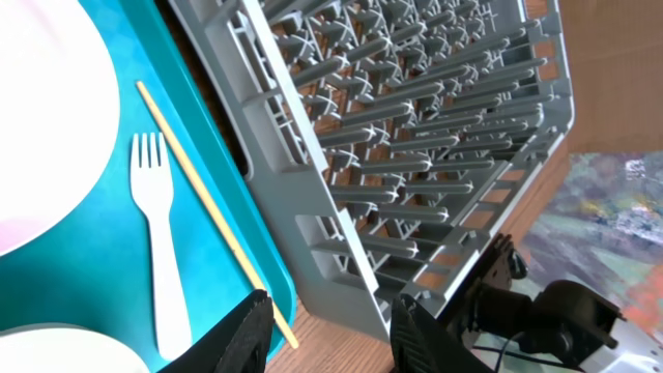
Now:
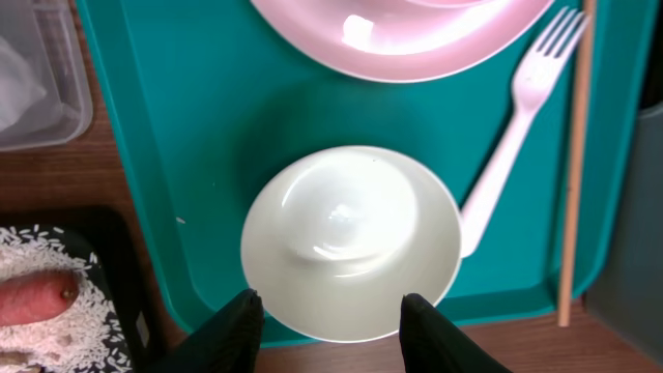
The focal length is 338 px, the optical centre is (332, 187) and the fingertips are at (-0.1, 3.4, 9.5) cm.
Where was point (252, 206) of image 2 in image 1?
out of view
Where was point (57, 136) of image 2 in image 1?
out of view
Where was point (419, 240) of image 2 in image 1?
out of view
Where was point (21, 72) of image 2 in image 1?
out of view
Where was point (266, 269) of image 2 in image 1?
out of view
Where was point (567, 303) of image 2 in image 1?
[287, 329]
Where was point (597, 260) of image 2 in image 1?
[289, 284]
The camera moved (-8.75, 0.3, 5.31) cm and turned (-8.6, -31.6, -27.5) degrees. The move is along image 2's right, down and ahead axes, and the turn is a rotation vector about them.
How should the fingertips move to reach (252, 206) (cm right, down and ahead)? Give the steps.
In image 1: out of view, so can't triangulate
Depth ≈ 16.7 cm
Right of the camera = (x - centre x) · depth / focal length = (252 - 332) · 16.7 / 338 = -4.0 cm
Down from the camera = (y - centre y) · depth / focal length = (206 - 187) · 16.7 / 338 = 0.9 cm
From the fingertips = (right, down, depth) - fingertips = (-4.0, 0.9, 16.7) - (-0.1, 3.4, 9.5) = (-3.9, -2.5, 7.2) cm
Is that point where the fingertips would close? no
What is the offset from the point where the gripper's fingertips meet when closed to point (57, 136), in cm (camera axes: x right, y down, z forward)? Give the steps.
In image 1: out of view, so can't triangulate
Depth ≈ 18.6 cm
Right of the camera ≈ -15.4 cm
Down from the camera ≈ -2.9 cm
From the fingertips = (right, down, depth) - fingertips = (-15.4, -2.9, 18.6) - (-0.1, 3.4, 9.5) = (-15.3, -6.3, 9.1) cm
Is that point where the fingertips would close? no
